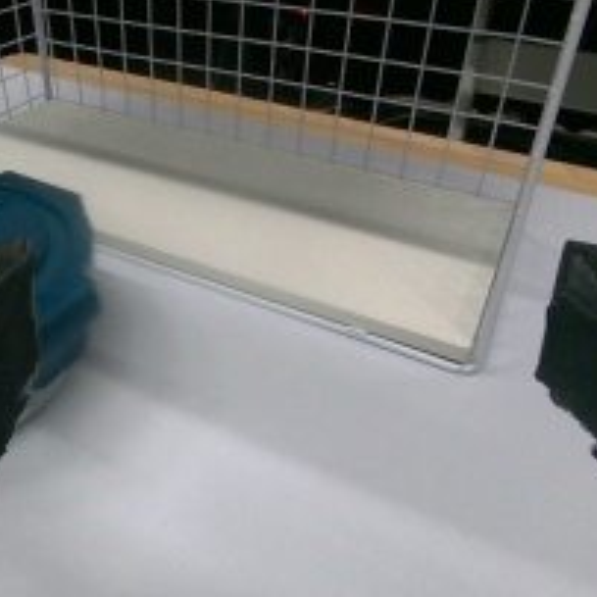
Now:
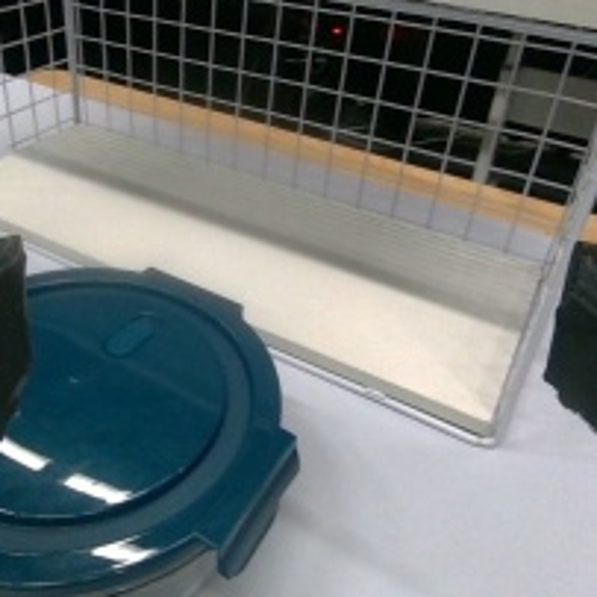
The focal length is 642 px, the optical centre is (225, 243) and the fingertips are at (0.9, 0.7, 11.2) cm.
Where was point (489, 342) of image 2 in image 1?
[466, 277]
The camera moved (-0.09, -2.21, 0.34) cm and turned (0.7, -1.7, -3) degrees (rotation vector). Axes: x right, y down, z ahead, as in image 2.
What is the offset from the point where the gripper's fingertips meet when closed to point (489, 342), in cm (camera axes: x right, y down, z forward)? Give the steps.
In image 1: (466, 277)
Lens distortion: small
Without the rotation = (466, 277) rotated by (-0.7, 1.7, 3) degrees = (486, 299)
Parallax in y = 299 - 342 = -43 px
Pixels from centre = 299 - 243 = 56 px
Depth = (focal length * move down - pixels from centre * move ahead) / parallax = (642 * (-2.21) - 56 * 0.34) / (-43) = (-1418.82 - 19.04) / (-43) = -1437.86 / (-43) = 33.4 cm
Right of the camera = (x - centre x) * depth / focal length = (489 - 225) * 33.4 / 642 = 13.7 cm
Down from the camera = (y - centre y) * depth / focal length = (342 - 243) * 33.4 / 642 = 5.2 cm
From the fingertips = (right, down, depth) - fingertips = (13.7, 5.2, 33.4) - (0.9, 0.7, 11.2) = (12.8, 4.5, 22.2) cm
If I closed now, would that point be between the fingertips? no
